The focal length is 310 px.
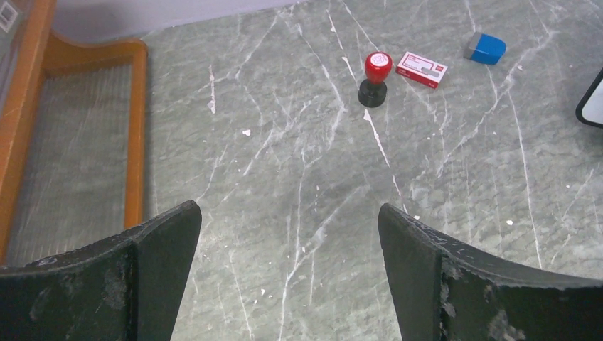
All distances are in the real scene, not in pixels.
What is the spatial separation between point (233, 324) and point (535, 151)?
0.445 metres

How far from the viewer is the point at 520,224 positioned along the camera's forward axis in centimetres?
37.0

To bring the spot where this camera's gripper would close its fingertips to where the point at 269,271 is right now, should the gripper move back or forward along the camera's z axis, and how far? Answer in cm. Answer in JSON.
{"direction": "forward", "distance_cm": 21.1}

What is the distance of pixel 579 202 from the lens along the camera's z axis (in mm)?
377

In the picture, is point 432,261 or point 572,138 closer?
point 432,261

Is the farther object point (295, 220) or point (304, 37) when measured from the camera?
point (304, 37)

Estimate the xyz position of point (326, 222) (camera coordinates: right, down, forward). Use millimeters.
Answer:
(32, 63, 384)

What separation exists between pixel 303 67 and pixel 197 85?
0.175 meters

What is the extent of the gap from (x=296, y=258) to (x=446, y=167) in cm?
23.1

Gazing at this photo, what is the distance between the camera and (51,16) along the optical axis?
358 mm

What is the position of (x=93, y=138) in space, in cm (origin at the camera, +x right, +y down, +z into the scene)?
(-31.0, -5.0, 45.6)

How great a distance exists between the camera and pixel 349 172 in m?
0.413

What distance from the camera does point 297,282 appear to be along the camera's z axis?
0.354m

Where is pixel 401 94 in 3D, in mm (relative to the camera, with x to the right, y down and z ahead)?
(153, -118, 466)

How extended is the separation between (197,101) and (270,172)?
0.176 meters

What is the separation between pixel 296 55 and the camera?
514 millimetres

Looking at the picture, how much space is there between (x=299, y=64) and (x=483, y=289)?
1.600 feet

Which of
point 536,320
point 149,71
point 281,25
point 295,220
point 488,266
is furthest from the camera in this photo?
point 281,25

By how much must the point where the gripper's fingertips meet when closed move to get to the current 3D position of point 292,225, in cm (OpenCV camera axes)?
(-0.4, 4.9, 23.5)

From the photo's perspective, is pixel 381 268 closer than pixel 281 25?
Yes

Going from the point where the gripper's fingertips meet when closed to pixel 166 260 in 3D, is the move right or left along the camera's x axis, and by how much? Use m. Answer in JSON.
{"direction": "left", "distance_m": 0.043}

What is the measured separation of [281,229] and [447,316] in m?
0.311

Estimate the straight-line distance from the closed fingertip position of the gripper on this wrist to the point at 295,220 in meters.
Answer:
0.242

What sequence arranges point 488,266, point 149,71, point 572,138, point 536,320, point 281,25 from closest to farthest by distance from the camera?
1. point 536,320
2. point 488,266
3. point 572,138
4. point 149,71
5. point 281,25

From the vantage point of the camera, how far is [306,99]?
1.548 ft

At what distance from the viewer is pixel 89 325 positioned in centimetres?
7.2

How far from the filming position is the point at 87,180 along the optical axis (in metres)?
0.425
